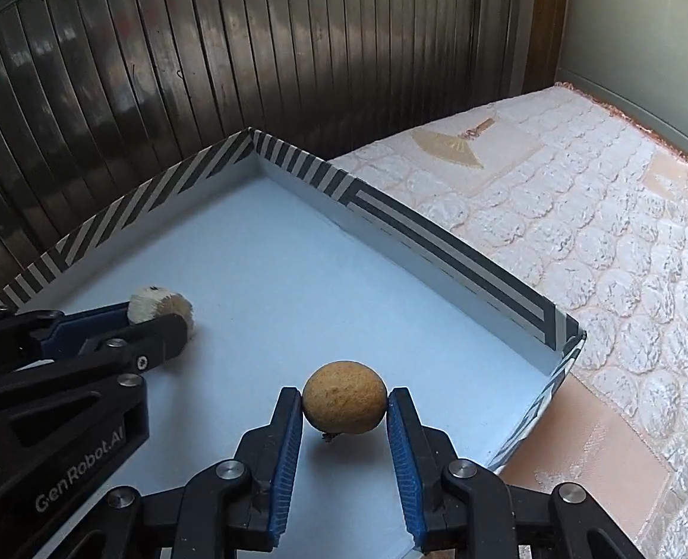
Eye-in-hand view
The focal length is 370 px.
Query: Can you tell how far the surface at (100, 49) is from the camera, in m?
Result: Estimated at 0.185m.
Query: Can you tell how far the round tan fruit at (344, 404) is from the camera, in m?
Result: Estimated at 0.109m.
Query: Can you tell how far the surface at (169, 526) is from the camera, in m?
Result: Estimated at 0.058m.
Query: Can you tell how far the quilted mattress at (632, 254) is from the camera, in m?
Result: Estimated at 0.190m.
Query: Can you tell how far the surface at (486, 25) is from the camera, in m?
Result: Estimated at 0.422m.
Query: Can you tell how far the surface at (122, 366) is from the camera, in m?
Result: Estimated at 0.092m.
